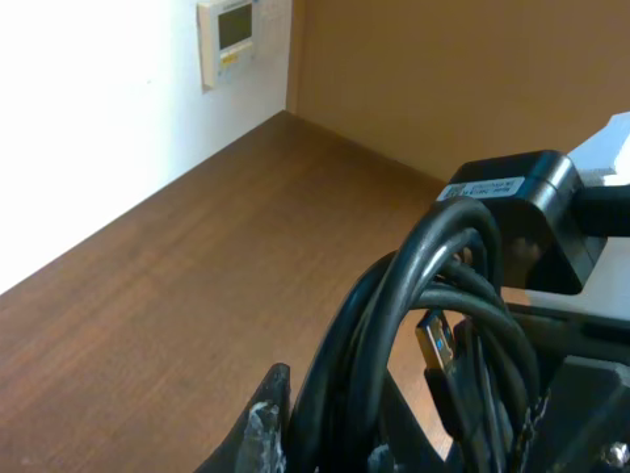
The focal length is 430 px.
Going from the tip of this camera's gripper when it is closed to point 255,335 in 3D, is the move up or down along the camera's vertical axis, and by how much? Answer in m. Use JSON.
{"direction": "down", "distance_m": 0.091}

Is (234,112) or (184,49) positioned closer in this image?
(184,49)

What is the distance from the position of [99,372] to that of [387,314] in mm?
504

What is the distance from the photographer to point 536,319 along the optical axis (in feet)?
0.513

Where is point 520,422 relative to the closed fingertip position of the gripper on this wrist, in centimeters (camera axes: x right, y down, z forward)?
(5.9, 2.3, 3.2)

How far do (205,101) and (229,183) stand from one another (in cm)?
13.7

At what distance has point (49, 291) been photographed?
1.828ft

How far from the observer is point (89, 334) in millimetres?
521

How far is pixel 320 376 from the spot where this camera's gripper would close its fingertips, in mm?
18

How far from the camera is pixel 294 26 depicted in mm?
816

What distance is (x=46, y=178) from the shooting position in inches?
20.81

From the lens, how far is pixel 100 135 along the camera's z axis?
567 millimetres

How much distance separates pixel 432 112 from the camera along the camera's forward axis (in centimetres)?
76.0

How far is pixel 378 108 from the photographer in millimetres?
814

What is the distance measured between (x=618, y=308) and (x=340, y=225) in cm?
56.6

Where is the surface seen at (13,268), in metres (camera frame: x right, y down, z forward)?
(-0.375, 0.040, 0.546)

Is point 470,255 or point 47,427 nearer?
point 470,255

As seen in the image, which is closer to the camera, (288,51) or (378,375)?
(378,375)

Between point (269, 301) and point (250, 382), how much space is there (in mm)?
116

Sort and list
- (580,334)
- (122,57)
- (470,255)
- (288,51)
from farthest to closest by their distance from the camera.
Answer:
1. (288,51)
2. (122,57)
3. (580,334)
4. (470,255)

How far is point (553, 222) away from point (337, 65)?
0.770 meters

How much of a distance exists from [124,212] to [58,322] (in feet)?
0.645

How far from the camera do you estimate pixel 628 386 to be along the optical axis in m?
0.112

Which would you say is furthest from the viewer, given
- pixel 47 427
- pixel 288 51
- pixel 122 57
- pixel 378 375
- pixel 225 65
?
pixel 288 51

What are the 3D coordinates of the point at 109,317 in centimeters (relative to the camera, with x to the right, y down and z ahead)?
(-25.5, 10.0, 54.0)

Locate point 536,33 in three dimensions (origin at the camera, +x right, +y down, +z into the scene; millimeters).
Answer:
(328, -301, 612)

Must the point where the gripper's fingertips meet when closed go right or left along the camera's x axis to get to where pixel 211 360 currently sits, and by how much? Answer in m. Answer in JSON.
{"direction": "left", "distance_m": 0.126}
